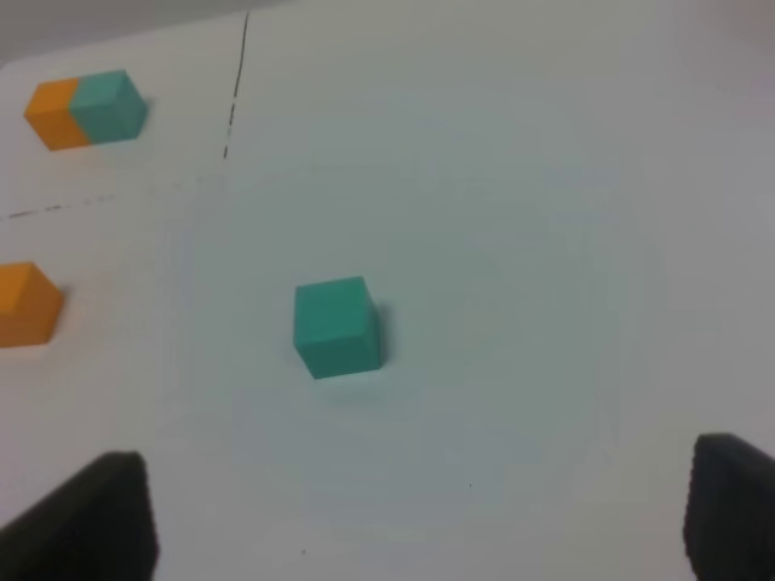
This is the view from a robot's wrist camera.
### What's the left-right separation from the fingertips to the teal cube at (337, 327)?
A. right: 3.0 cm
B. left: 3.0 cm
B

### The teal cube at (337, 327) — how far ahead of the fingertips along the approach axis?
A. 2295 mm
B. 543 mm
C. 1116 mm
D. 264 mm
D

